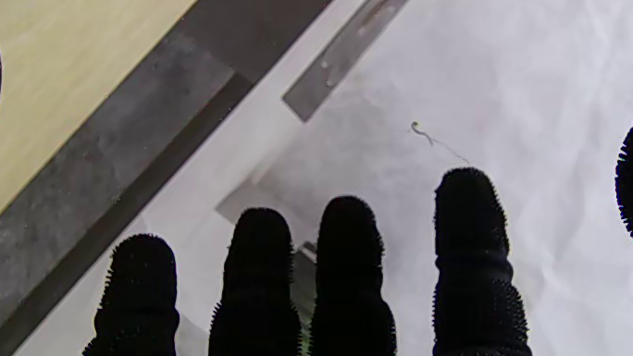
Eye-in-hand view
| the surface at [479, 62] depth | 52 cm |
| the surface at [537, 328] to the surface at [453, 100] straight line | 24 cm |
| farther from lens, the surface at [612, 153] or the surface at [15, 232] | the surface at [612, 153] |
